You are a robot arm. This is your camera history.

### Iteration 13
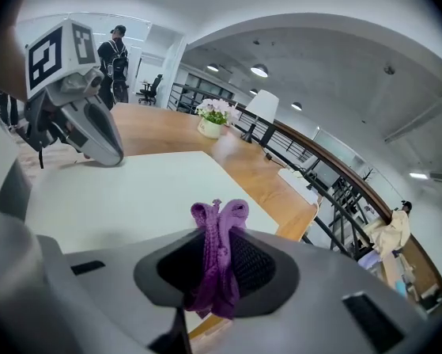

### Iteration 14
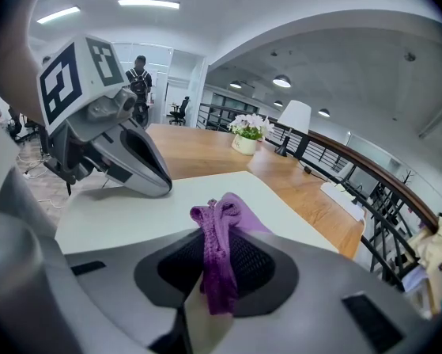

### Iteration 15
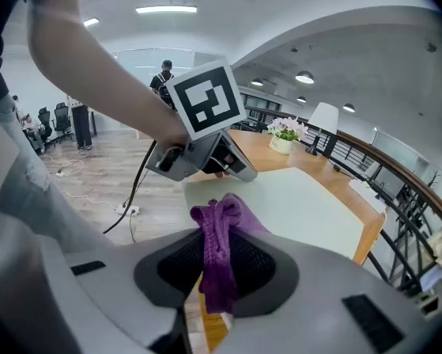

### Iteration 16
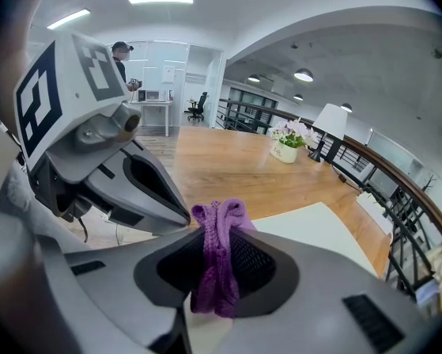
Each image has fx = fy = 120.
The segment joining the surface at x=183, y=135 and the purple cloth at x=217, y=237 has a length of 56 cm.
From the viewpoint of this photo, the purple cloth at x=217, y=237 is 10 cm away.
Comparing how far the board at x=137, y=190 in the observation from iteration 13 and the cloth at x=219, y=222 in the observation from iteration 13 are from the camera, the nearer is the cloth.
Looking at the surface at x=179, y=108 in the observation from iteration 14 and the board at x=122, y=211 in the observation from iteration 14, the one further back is the surface at x=179, y=108 in the observation from iteration 14.
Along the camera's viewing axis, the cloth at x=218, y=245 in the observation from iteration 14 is 10 cm out.
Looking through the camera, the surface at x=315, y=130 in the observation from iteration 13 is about 407 cm away.
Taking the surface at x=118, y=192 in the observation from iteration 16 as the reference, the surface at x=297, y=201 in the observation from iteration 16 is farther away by 24 cm.
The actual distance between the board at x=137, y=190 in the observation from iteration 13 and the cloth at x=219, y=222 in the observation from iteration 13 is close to 12 cm.
